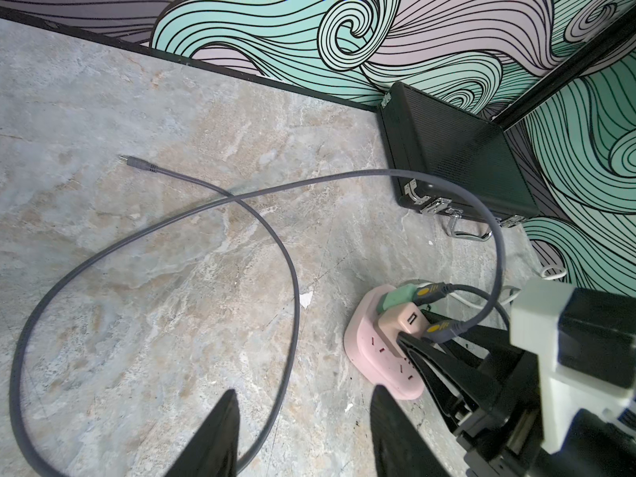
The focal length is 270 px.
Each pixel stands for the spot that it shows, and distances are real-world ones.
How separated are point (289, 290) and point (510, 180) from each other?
467 mm

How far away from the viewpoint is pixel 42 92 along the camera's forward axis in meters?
0.260

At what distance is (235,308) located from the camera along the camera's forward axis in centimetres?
26.6

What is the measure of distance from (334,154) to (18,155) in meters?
0.354

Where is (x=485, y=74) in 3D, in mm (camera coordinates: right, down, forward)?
(339, -314, 570)

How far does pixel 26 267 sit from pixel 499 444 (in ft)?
1.229

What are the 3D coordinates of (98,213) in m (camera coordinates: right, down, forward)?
(-0.208, -0.022, 0.242)

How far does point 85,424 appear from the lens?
185 millimetres

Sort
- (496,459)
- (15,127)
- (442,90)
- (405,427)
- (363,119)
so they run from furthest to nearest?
1. (442,90)
2. (363,119)
3. (15,127)
4. (496,459)
5. (405,427)

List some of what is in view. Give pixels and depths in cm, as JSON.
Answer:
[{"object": "pink power strip", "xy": [373, 359], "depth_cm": 27.8}, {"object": "green charger", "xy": [397, 297], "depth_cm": 28.7}]

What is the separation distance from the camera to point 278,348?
0.270 m

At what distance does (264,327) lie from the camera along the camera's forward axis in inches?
10.67

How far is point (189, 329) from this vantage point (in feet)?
0.788

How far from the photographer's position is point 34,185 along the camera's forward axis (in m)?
0.227

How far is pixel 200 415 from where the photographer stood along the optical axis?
22.0 centimetres

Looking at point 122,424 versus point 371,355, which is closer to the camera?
point 122,424

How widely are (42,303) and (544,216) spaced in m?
0.852

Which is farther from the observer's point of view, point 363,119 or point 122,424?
point 363,119
